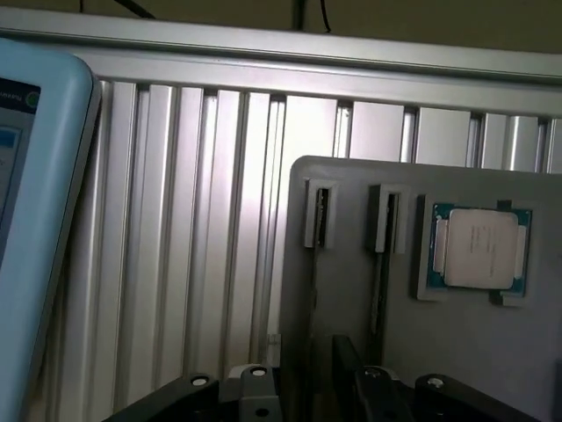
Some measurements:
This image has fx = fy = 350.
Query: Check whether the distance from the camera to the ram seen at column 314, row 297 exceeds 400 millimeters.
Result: No.
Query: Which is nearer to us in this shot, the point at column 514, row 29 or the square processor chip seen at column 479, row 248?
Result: The square processor chip seen at column 479, row 248.
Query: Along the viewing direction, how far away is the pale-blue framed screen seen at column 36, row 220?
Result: 168 millimeters.
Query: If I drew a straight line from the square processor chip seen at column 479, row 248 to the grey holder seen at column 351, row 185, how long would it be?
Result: 75 millimeters.
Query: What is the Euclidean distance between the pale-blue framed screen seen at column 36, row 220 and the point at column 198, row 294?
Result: 92 millimeters.
